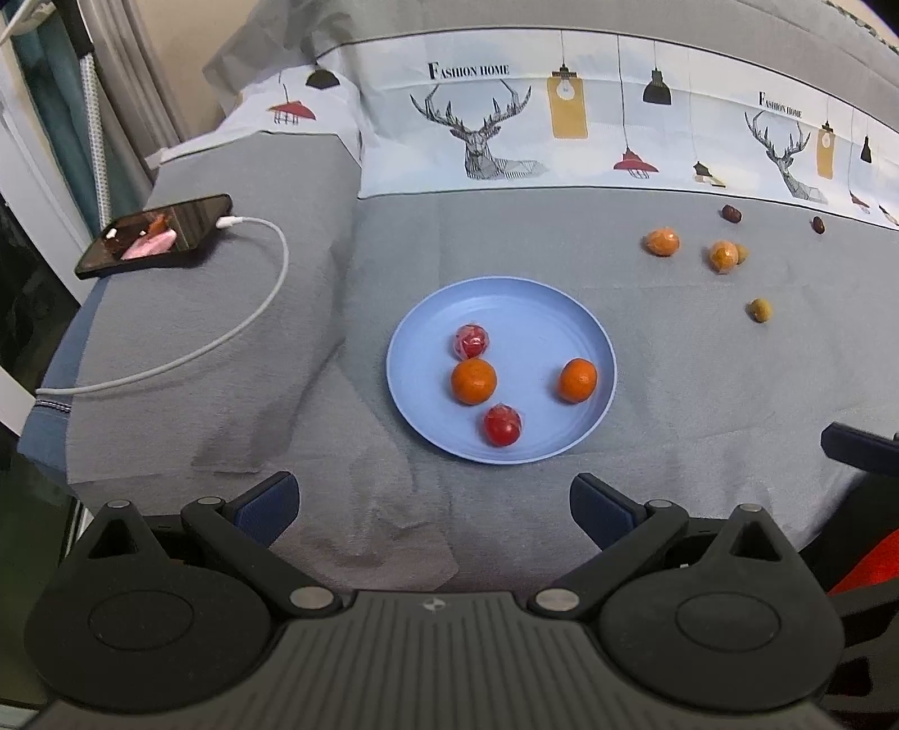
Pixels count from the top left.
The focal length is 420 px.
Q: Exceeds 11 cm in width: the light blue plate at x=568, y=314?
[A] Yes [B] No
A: A
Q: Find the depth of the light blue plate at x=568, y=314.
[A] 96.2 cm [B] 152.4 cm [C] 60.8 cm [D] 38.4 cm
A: D
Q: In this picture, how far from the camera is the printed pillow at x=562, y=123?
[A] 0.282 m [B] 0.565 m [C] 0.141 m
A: B
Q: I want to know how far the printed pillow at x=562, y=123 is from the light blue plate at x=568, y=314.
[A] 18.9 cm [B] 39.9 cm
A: B
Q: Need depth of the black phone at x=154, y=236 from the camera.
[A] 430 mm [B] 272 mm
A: B
